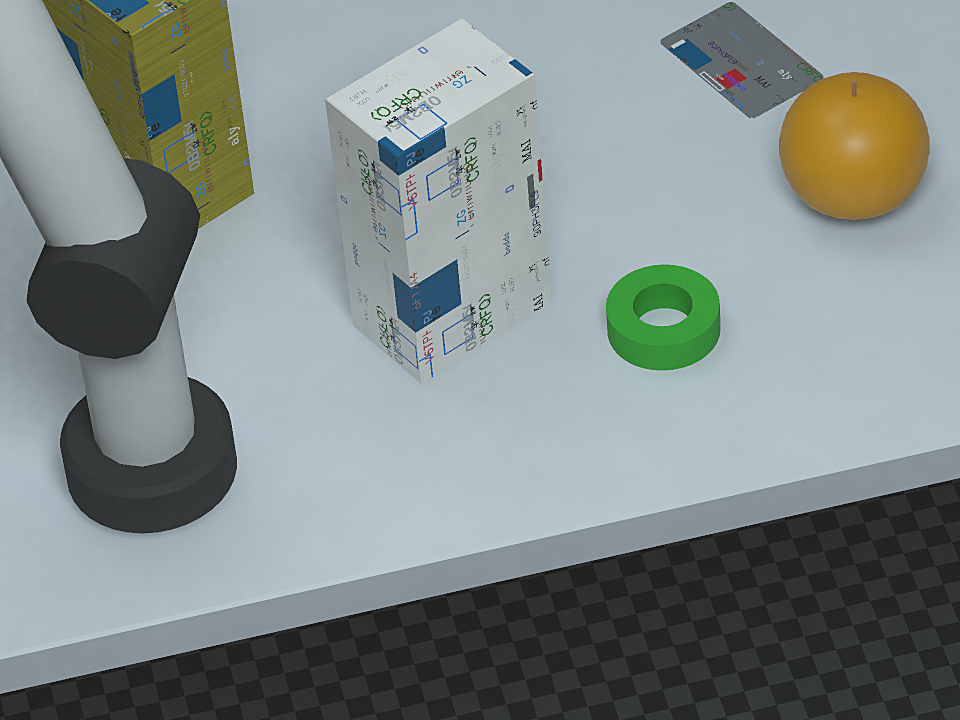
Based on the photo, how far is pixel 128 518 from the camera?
86.27 inches

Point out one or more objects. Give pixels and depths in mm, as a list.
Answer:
- box (441, 199): 2187 mm

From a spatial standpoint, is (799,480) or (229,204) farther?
(229,204)

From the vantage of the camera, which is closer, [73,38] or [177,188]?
[177,188]

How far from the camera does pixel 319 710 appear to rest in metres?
3.133

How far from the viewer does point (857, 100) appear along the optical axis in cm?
228.5

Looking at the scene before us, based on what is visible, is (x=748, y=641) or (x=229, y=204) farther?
(x=748, y=641)

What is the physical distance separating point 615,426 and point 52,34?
1.306 ft

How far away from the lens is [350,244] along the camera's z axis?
2245 millimetres

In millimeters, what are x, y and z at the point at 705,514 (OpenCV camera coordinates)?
(117, 80, 2203)

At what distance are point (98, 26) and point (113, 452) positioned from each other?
23.7 centimetres

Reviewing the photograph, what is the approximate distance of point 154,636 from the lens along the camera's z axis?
85.38 inches

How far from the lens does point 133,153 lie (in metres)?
2.314

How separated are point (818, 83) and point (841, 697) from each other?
899mm

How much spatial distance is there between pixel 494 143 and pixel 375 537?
8.36 inches

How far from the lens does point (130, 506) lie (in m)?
2.184

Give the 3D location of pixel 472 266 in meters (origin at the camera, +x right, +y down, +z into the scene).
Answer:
(-0.004, -0.049, 2.236)

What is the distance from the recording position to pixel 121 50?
7.396ft
